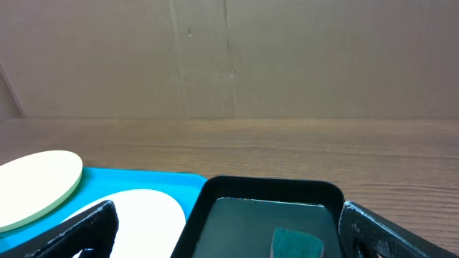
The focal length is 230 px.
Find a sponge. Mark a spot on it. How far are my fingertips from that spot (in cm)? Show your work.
Where the fingertips would meet: at (226, 213), depth ≈ 9.5 cm
Sponge: at (297, 244), depth ≈ 25.0 cm
Forward = object depth − fingertip depth = 25.0 − 9.5 = 15.5 cm
Right of the fingertips ≈ 7.6 cm
Down from the fingertips ≈ 9.1 cm
Total distance = √(forward² + right² + down²) = √(15.5² + 7.6² + 9.1²) = 19.5 cm
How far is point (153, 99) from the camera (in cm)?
70.0
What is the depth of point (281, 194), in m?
0.339
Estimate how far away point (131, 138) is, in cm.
61.0
